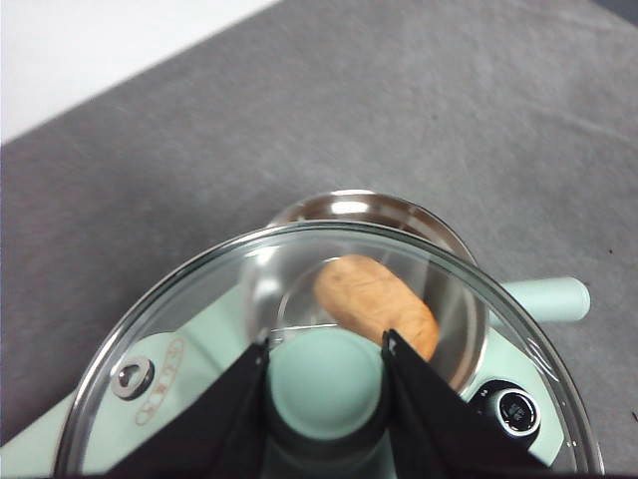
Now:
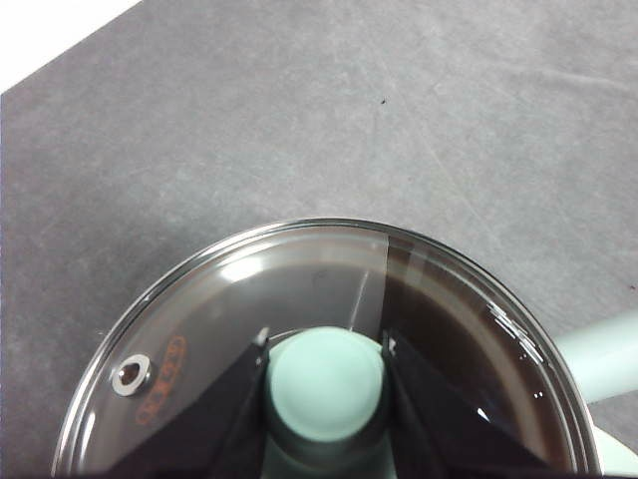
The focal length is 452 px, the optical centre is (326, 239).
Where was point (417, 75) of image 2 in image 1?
[464, 101]
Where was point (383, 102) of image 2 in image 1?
[434, 117]
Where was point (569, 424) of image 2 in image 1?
moved
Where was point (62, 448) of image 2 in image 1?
moved
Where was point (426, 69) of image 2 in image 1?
[472, 98]
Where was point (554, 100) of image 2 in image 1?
[567, 139]
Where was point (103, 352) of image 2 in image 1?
moved
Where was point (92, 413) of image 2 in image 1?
moved
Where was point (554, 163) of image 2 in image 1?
[554, 186]
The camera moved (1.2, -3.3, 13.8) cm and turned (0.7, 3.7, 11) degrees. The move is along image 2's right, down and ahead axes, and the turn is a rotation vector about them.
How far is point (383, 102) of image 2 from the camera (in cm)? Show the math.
In image 1: (434, 117)
Lens distortion: small
Corrected for the turn = (434, 117) rotated by (-0.7, -3.7, -11) degrees = (379, 109)
Shift in y = 109 - 102 = 7 px, too small to triangulate
Estimated depth ≈ 41.5 cm
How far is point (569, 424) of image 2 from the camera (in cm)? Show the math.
In image 1: it moved, so can't triangulate
Estimated depth ≈ 14.1 cm
